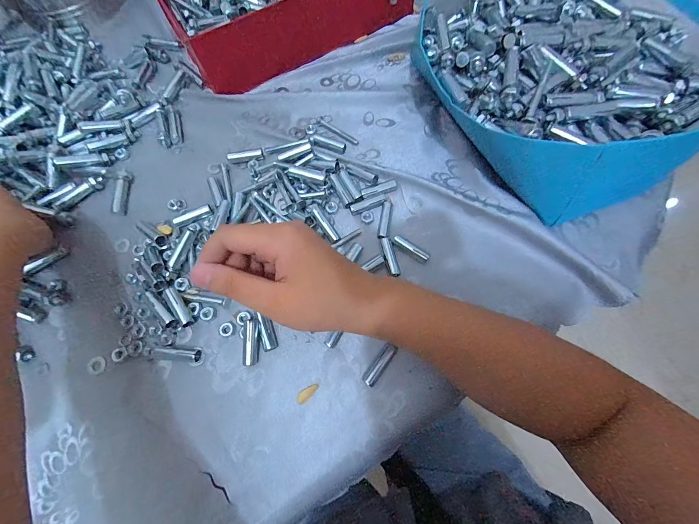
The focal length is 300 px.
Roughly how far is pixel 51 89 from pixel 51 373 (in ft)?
1.066

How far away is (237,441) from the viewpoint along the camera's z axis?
24.5 cm

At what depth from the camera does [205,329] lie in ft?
0.910

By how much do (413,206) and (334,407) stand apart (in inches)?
8.22

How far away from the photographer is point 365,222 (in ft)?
1.016

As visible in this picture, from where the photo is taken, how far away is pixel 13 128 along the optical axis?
1.115 ft

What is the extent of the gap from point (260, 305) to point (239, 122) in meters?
0.273

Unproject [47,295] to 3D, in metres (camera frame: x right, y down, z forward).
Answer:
(-0.290, 0.032, 0.287)

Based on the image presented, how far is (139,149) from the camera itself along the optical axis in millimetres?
352

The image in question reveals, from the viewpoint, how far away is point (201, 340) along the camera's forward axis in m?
0.275

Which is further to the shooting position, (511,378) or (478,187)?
(478,187)

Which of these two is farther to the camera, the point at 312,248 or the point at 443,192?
the point at 443,192

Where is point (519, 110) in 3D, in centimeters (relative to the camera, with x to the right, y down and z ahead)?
(14.7, -13.1, 25.8)

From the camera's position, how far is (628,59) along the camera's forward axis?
10.39 inches

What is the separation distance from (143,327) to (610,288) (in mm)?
429

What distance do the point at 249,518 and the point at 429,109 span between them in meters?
0.432

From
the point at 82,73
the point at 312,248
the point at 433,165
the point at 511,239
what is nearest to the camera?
the point at 312,248

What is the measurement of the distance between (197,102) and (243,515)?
429 mm

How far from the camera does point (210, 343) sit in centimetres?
27.5

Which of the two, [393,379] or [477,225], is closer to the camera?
[393,379]

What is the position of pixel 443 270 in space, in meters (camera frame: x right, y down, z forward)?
(0.094, 0.008, 0.298)

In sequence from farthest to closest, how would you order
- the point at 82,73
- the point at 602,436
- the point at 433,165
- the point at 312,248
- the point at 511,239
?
the point at 82,73, the point at 433,165, the point at 511,239, the point at 602,436, the point at 312,248

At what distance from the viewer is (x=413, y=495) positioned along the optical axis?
38.7 centimetres
